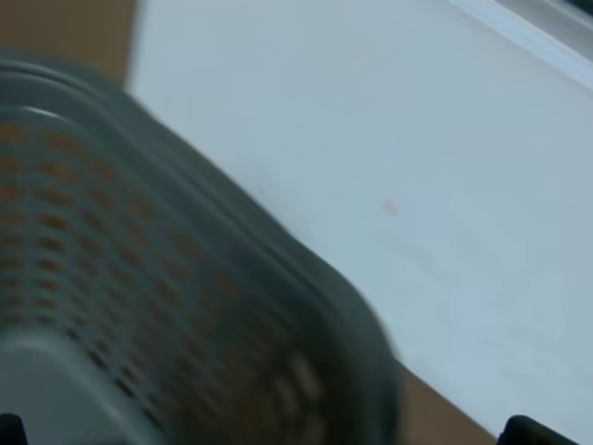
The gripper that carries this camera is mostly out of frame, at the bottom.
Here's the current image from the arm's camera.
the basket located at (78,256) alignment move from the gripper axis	13.6 cm left / 7.7 cm down
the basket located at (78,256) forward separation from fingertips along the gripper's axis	25.7 cm
